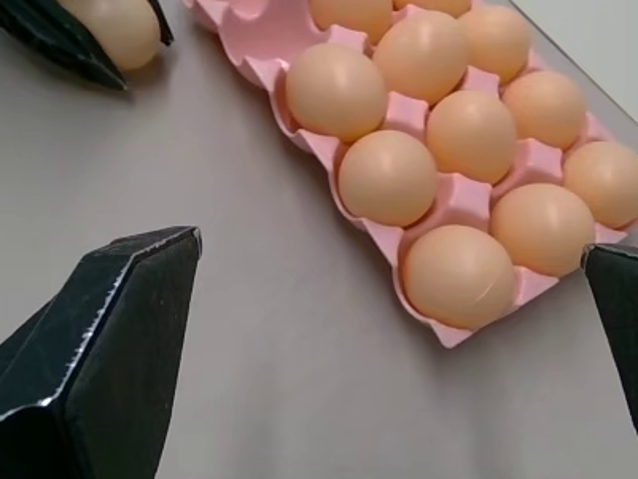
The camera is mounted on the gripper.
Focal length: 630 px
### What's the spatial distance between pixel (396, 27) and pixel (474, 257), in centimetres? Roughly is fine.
About 12cm apart.

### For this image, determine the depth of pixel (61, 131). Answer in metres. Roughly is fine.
That's 0.27m.

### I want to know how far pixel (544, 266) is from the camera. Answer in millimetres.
The camera is 237mm from pixel (544, 266).

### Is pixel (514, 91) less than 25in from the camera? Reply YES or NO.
YES

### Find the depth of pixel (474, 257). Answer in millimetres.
221mm.

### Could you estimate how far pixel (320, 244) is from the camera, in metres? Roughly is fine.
Looks like 0.26m.

